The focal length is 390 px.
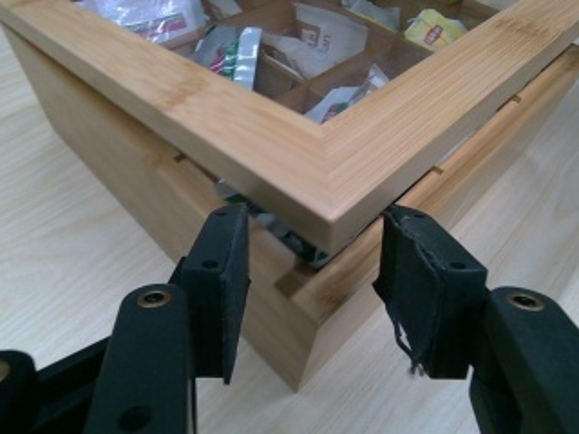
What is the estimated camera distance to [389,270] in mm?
94

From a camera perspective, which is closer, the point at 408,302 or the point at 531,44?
the point at 408,302

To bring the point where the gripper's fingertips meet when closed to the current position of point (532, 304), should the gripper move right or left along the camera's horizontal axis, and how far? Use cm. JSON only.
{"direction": "right", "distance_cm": 3.3}

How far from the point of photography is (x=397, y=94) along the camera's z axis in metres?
0.11

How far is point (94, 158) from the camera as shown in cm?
21.0

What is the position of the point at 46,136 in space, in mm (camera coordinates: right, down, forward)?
(-160, -53, 255)

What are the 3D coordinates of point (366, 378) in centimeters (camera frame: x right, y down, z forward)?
(3.4, 7.2, 17.5)

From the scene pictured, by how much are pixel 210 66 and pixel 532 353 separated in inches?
6.95

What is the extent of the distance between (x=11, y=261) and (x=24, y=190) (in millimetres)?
49

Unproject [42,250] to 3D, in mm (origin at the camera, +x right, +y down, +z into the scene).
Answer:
(-129, 18, 203)

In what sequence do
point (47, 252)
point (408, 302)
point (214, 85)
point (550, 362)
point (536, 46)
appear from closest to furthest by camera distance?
point (550, 362), point (408, 302), point (214, 85), point (536, 46), point (47, 252)

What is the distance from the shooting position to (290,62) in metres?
0.21

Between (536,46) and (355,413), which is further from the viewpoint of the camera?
(355,413)

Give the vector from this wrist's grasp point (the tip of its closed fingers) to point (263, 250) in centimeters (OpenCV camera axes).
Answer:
(-1.6, 0.3, 1.0)

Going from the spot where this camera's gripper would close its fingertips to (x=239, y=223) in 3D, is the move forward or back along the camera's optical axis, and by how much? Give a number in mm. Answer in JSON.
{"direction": "back", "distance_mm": 22}

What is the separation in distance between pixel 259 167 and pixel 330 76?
0.12m

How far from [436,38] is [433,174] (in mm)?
104

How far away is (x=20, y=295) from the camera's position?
7.36 inches

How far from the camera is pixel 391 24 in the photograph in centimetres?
26.1

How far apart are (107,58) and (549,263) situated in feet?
0.78

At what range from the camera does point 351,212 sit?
84mm

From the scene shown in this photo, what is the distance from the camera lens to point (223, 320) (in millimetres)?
74

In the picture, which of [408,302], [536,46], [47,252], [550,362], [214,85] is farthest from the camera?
[47,252]

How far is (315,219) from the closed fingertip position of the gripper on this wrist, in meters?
0.03

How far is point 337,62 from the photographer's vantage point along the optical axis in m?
0.20

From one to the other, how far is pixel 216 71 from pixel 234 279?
13.6cm
